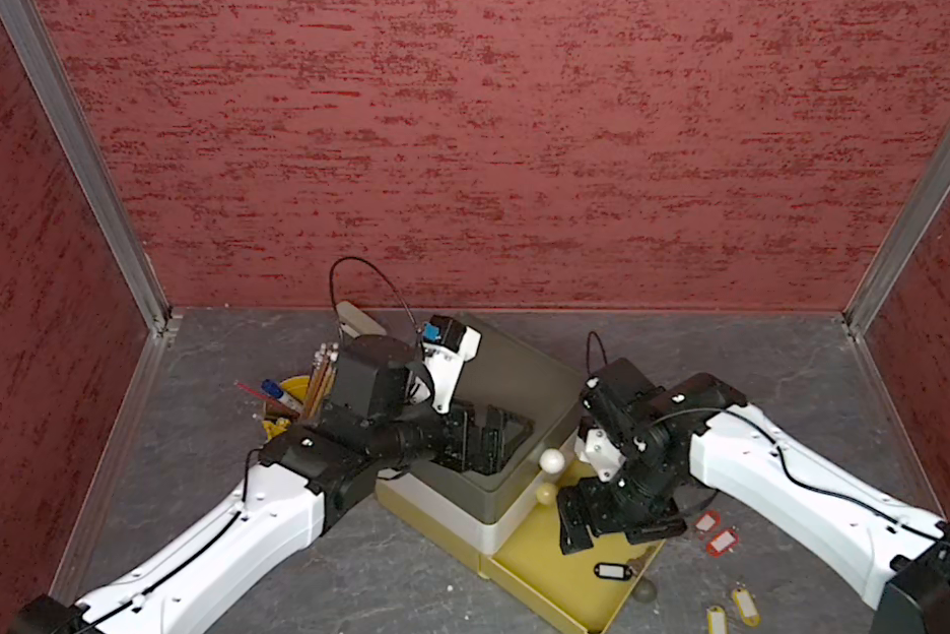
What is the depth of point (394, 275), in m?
1.221
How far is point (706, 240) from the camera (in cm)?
116.7
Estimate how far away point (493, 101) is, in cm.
97.6
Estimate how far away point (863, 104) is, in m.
0.979
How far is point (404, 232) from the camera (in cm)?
114.4
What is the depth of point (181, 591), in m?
0.473
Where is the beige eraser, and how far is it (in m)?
(348, 317), 1.184 m
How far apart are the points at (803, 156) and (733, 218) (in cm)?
13.1
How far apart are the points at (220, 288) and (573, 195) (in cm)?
60.6
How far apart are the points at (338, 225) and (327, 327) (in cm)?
17.2
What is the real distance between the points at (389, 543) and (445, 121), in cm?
57.0
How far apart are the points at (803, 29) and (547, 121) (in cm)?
32.8
